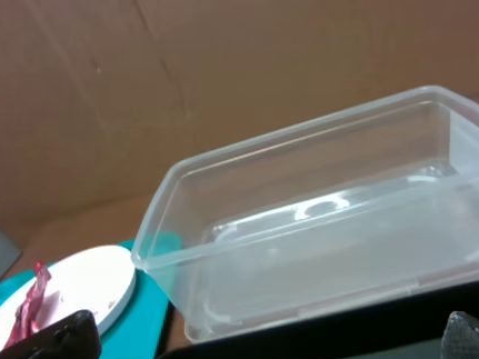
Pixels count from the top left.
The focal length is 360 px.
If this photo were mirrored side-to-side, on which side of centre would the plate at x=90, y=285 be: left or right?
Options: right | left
right
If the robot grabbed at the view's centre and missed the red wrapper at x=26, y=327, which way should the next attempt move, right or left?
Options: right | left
left
